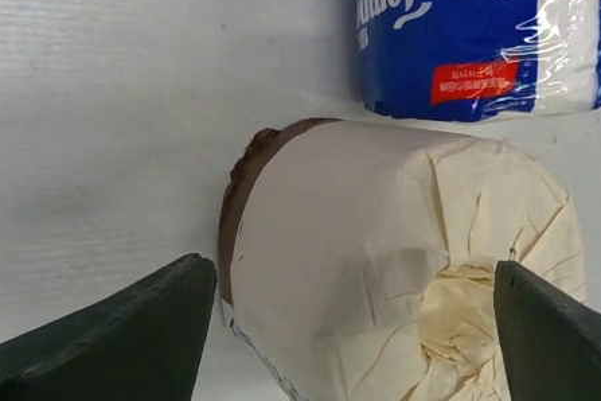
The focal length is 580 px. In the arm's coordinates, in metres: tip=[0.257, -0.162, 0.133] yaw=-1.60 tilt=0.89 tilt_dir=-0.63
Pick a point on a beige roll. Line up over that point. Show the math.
Beige roll: at (383, 213)
Spot straight below the gripper: (197, 196)
Gap right in the picture ≈ 0.019 m
Gap up in the picture ≈ 0.011 m, after correcting for the viewing angle (in raw pixels, the point is below the landing spot)
Picture right, in the arm's axes = (cos(yaw), sin(yaw)) = (cos(-1.60), sin(-1.60)) = (-0.029, -1.000)
Picture up, in the arm's axes = (-sin(yaw), cos(yaw)) = (1.000, -0.029)
Move = gap right * picture right + gap up * picture up = 0.019 * (-0.029, -1.000) + 0.011 * (1.000, -0.029) = (0.010, -0.019) m
Goal = tip + move = (0.257, -0.162) + (0.010, -0.019) = (0.267, -0.181) m
Length of the move = sqrt(0.010^2 + (-0.019)^2) = 0.021 m
Lined up already (within 0.02 m)? 0.021 >= 0.02, so no
